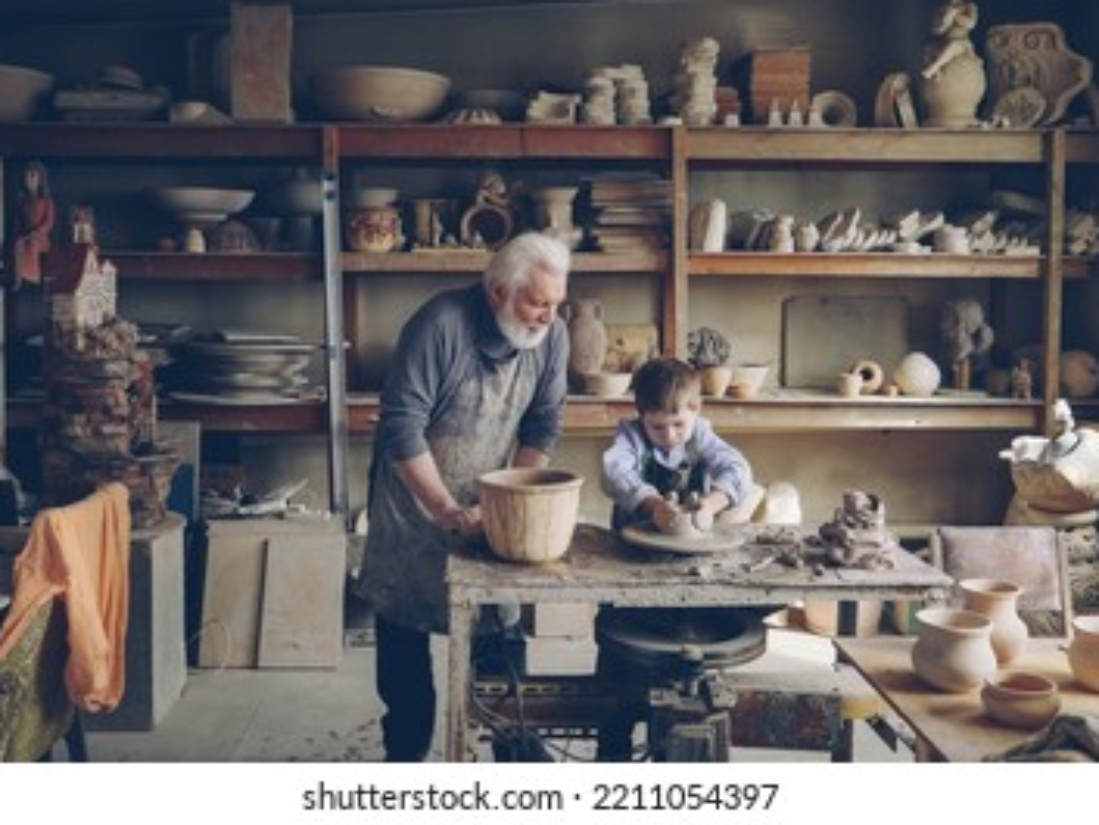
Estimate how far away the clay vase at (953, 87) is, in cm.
490.2
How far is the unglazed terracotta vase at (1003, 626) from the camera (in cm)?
234.2
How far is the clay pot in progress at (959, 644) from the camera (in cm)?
217.2
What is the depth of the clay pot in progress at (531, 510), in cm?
246.3
